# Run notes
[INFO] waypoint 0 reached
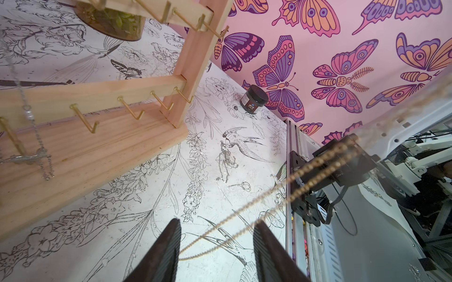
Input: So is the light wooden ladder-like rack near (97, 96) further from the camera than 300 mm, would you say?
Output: no
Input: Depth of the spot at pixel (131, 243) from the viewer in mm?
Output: 169
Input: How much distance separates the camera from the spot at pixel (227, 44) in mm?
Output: 602
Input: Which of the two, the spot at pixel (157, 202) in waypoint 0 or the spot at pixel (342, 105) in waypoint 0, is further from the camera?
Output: spot at pixel (342, 105) in waypoint 0
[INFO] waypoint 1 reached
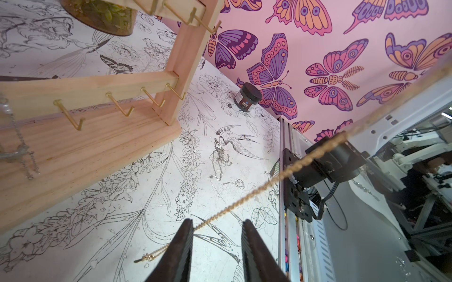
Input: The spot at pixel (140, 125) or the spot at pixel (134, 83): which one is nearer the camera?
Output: spot at pixel (134, 83)
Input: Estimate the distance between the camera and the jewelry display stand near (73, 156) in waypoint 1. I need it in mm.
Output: 175
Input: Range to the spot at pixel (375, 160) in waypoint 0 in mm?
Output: 285
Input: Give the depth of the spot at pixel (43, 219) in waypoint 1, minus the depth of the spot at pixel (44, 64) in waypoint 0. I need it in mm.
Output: -96
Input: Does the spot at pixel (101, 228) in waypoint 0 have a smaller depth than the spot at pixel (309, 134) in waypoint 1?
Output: yes
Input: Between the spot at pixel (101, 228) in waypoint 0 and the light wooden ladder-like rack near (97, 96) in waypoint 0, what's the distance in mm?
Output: 126
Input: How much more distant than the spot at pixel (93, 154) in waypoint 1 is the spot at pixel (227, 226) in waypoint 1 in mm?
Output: 52
